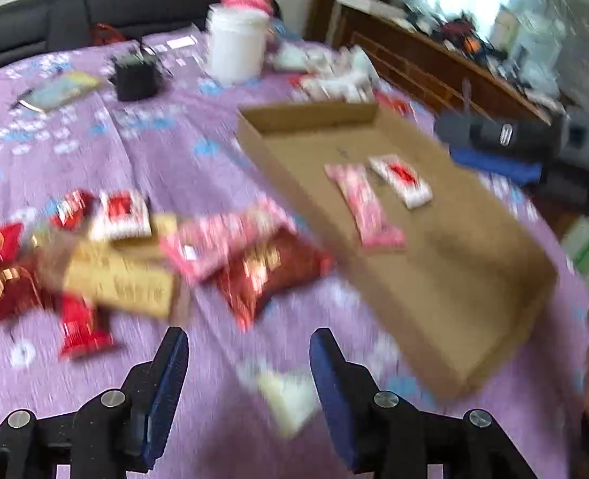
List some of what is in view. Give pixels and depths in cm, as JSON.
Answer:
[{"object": "white jar", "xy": [237, 40], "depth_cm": 38.1}, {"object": "flat cardboard box", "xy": [467, 266], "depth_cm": 27.1}, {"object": "white-and-red packet", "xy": [403, 179], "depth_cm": 31.2}, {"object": "pink packet", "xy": [366, 212], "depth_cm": 25.6}, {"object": "pale packet", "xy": [284, 394], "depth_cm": 16.7}]

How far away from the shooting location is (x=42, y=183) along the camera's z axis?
22.1 cm

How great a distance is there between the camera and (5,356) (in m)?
0.128

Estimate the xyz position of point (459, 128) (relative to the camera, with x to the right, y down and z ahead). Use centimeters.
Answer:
(8.2, -5.3, 13.9)

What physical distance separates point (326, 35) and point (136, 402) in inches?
70.28

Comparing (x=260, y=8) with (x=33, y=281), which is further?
(x=260, y=8)

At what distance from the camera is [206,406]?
0.151m

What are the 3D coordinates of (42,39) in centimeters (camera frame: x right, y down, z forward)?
(-96.6, -83.1, 83.9)

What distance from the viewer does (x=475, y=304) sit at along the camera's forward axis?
9.56 inches

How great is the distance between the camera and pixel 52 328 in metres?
0.151

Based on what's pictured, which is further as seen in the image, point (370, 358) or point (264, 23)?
point (264, 23)

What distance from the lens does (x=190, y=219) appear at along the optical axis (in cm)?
23.4

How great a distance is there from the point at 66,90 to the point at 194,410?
1.416 feet

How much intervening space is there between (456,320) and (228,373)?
0.174m

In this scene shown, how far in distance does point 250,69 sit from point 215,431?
0.441 metres

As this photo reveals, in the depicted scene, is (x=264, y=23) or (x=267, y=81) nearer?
(x=264, y=23)

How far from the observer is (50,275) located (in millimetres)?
142

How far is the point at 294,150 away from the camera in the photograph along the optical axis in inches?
12.85
